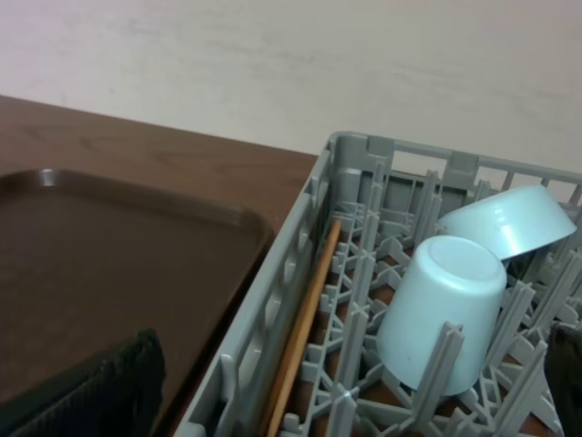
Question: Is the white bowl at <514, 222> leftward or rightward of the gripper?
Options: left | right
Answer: right

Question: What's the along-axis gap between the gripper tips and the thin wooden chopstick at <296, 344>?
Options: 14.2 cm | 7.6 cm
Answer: 14.2 cm

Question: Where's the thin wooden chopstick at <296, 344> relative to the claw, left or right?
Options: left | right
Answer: left

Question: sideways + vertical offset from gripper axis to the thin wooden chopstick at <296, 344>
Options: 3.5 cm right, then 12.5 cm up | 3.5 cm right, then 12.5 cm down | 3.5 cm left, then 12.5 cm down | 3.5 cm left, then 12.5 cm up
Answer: 3.5 cm left, then 12.5 cm down

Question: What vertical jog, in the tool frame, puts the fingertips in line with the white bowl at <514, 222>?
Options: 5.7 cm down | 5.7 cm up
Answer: 5.7 cm down

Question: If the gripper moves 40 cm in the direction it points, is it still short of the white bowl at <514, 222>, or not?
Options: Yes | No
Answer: No

